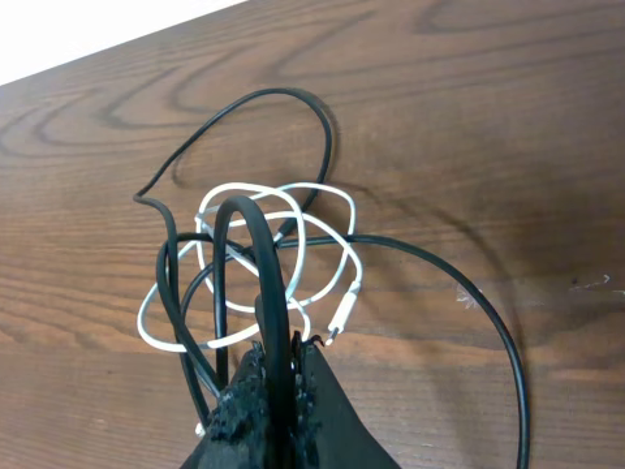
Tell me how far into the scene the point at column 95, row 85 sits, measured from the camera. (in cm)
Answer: 46.4
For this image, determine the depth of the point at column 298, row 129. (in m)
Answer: 0.341
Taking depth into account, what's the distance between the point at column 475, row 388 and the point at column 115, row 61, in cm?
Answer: 48.3
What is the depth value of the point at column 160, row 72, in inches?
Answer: 16.9
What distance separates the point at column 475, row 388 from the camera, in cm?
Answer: 23.8
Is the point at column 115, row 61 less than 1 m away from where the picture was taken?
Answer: Yes
